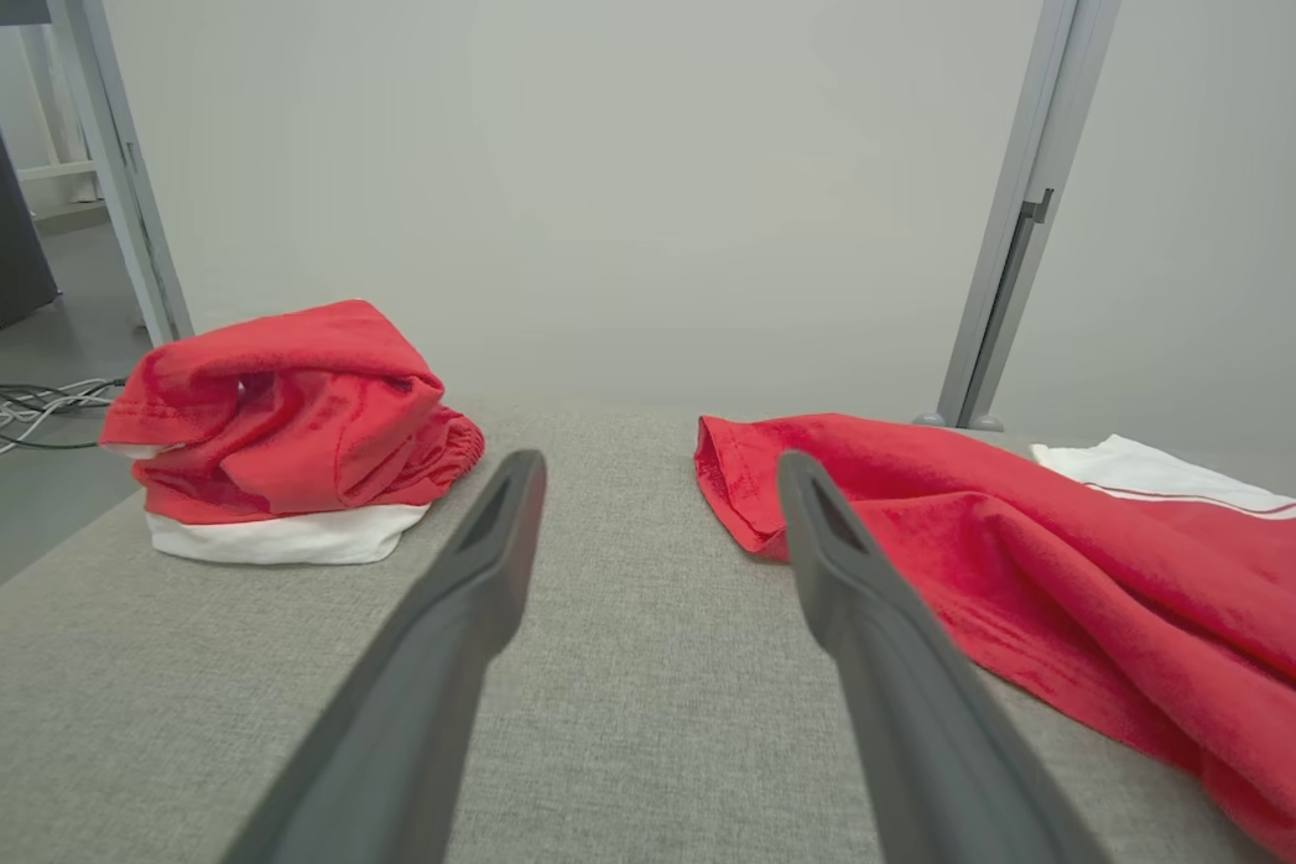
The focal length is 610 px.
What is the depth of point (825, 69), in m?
0.577
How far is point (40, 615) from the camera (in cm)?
25.1
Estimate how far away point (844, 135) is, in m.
0.602
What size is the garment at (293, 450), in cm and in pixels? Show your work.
Real size ≈ 12.3 cm
Edges: (267, 317), (316, 562)
Apparent size = √((316 − 267)² + (562 − 317)²) = 250 px
